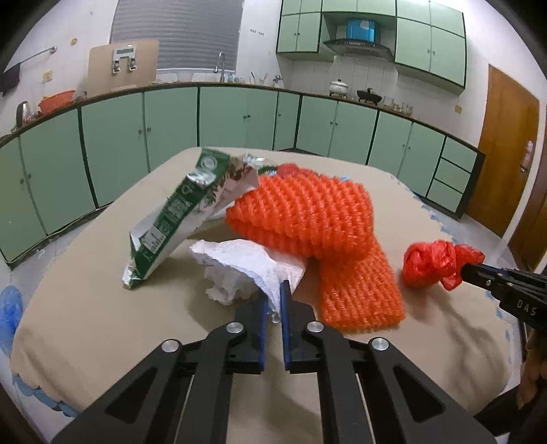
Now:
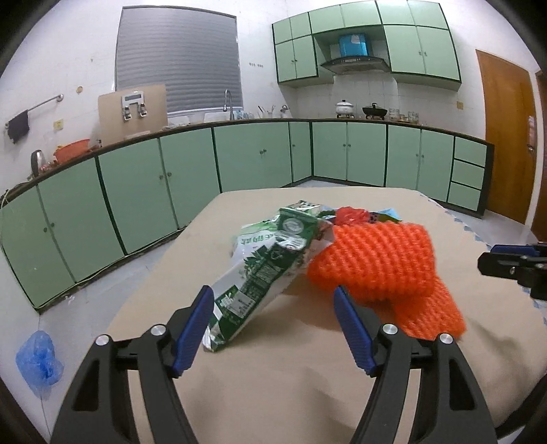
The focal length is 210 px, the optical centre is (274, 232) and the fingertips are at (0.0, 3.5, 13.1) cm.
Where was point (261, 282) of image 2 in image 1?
[172, 217]
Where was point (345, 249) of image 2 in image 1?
[268, 194]
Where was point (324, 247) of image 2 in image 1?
[245, 190]
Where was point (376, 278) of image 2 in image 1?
[296, 224]
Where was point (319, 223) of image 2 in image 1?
[231, 159]
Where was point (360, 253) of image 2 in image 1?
[283, 199]
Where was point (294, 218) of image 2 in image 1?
[211, 156]
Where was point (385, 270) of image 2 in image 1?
[308, 217]
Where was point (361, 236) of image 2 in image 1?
[289, 184]
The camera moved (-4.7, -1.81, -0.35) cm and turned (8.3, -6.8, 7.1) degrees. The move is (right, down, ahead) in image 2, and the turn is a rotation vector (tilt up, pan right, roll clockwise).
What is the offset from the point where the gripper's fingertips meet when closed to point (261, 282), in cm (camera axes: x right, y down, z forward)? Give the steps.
Same point in image 1: (172, 217)
Lens distortion: too large to triangulate
Depth: about 14.7 cm
Right of the camera = (x - centre x) * depth / focal length = (261 - 274) * 14.7 / 210 = -0.9 cm
Down from the camera = (y - centre y) * depth / focal length = (282 - 232) * 14.7 / 210 = 3.5 cm
From the fingertips = (right, down, depth) - fingertips = (-0.9, 3.5, 14.7) - (0.0, 3.5, 13.1) = (-0.9, 0.0, 1.6) cm
If I closed now, would that point be between the fingertips? no
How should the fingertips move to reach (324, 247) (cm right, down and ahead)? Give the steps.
Same point in image 1: (245, 190)
Lens distortion: small
With the camera's turn undone = (245, 190) rotated by (-8.3, 6.8, -7.1) degrees = (267, 223)
Disparity in x = 267 - 324 = -57 px
Pixels from centre = 267 - 274 = -7 px
Depth = (focal length * move right - pixels from centre * move ahead) / disparity = (210 * (-4.7) - (-7) * (-0.35)) / (-57) = (-987 - 2.45) / (-57) = -989.45 / (-57) = 17.4 cm
Right of the camera = (x - centre x) * depth / focal length = (324 - 274) * 17.4 / 210 = 4.1 cm
Down from the camera = (y - centre y) * depth / focal length = (247 - 232) * 17.4 / 210 = 1.2 cm
From the fingertips = (right, down, depth) - fingertips = (4.1, 1.2, 17.4) - (0.0, 3.5, 13.1) = (4.1, -2.3, 4.3) cm
If I closed now, would that point be between the fingertips? no
